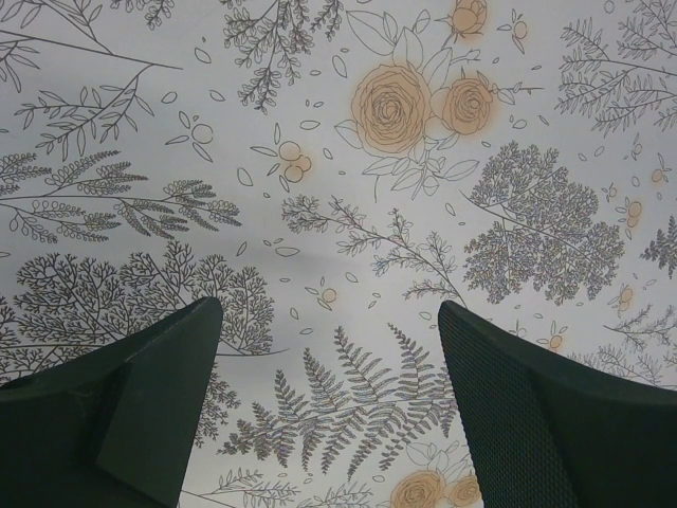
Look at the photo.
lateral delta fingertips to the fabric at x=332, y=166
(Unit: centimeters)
Looks like 0.2cm right.
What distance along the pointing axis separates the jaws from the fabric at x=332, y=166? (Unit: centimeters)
That'd be 7.1cm.
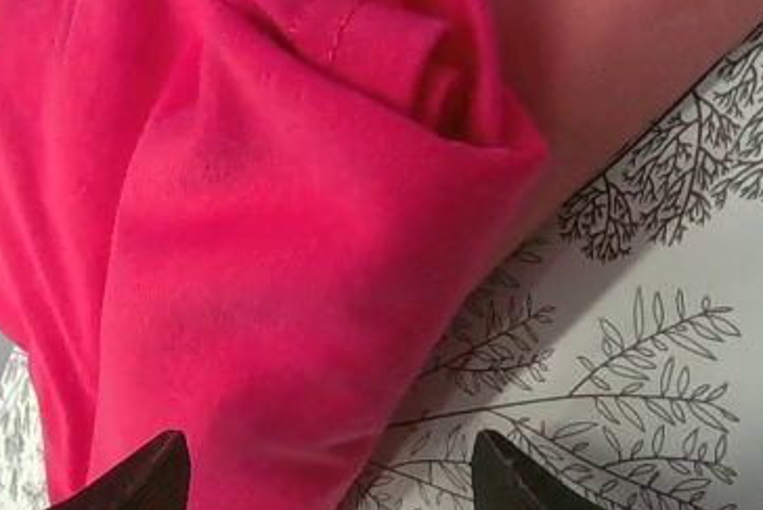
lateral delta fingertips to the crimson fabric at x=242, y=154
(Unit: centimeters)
Looks like 1.4cm left.
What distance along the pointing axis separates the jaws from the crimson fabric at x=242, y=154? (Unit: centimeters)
That'd be 2.3cm.
